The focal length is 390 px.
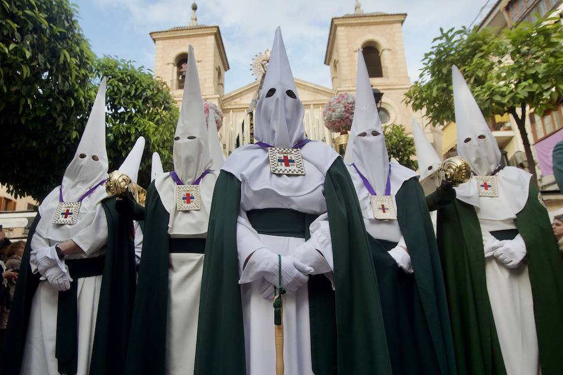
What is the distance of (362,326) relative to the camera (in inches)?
75.4

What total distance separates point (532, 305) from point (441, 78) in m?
5.23

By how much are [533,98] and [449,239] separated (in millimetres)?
3864

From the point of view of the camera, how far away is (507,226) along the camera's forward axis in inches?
132

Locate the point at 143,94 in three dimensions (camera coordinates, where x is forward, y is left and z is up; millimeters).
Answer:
(8995, 3252, 2178)

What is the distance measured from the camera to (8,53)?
4.05m

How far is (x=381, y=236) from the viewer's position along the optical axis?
3051mm

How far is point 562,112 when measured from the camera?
15107 mm

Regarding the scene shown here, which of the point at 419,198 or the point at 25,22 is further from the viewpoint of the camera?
the point at 25,22

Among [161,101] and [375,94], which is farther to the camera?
[161,101]

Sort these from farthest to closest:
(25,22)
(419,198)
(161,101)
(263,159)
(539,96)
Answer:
(161,101), (539,96), (25,22), (419,198), (263,159)

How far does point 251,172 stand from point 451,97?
239 inches

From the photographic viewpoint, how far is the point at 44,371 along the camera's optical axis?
8.98 feet

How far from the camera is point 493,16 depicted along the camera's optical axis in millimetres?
19137

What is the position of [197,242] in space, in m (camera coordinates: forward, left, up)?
(3.01, 0.68, -0.44)

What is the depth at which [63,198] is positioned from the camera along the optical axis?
3.19 m

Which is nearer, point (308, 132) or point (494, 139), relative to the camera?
point (494, 139)

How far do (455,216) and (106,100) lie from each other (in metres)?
7.96

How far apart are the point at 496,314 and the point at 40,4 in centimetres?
578

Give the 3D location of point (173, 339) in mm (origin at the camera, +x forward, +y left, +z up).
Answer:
(2760, 807, -1136)

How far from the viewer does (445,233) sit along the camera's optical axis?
339 cm

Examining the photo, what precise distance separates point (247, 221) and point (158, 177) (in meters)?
1.36

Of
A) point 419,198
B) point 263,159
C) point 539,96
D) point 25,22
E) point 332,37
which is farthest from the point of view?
point 332,37
